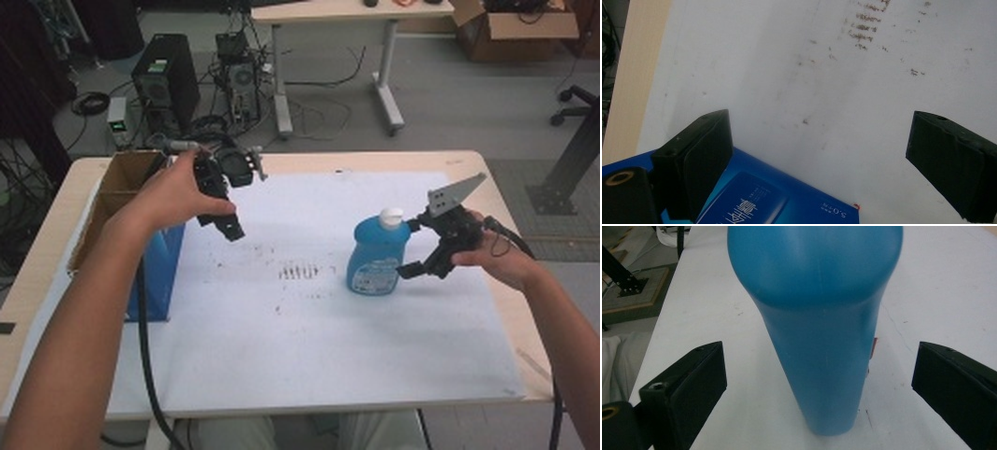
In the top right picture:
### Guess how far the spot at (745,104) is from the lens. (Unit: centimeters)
Approximately 28.5 centimeters.

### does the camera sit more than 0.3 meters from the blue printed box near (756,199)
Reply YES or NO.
NO

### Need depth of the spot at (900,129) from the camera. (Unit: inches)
About 9.7 inches from the camera.

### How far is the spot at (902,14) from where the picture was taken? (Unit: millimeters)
Maybe 228 millimeters.

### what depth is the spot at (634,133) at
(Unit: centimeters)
Looks like 35.4 centimeters.

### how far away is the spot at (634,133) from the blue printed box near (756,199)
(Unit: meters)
Around 0.290 meters.

